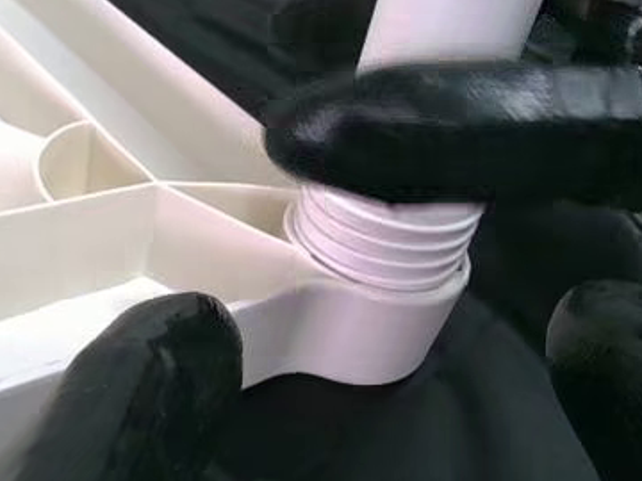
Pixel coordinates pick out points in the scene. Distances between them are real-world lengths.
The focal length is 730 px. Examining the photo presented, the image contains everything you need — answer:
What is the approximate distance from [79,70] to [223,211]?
0.127 metres

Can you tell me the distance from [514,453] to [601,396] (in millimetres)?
117

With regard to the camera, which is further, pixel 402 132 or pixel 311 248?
pixel 311 248

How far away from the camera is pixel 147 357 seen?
0.249 feet

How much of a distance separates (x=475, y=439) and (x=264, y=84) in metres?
0.227

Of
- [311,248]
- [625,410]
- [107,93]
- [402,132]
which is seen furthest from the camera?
[107,93]

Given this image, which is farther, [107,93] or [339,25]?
[107,93]

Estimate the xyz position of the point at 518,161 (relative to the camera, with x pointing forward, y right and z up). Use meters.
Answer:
(0.139, 0.038, 0.015)

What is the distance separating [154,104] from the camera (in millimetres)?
262

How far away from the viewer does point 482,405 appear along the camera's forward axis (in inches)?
7.94

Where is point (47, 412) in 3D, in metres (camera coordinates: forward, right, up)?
(0.067, -0.025, -0.016)

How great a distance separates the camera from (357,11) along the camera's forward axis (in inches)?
7.64

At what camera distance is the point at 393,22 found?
15.3 centimetres

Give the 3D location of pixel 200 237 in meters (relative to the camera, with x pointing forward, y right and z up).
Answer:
(0.185, -0.030, 0.001)

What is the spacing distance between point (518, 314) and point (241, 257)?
0.351 feet

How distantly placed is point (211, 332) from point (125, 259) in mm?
102

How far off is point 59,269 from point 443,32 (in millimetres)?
103

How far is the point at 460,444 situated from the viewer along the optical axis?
0.616ft

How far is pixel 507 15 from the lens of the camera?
14.4cm

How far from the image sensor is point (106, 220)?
7.17 inches

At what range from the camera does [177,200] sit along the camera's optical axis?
18.4cm

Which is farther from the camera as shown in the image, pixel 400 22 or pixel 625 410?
pixel 400 22

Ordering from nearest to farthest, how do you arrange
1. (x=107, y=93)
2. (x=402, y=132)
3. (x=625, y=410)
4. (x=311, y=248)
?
1. (x=625, y=410)
2. (x=402, y=132)
3. (x=311, y=248)
4. (x=107, y=93)
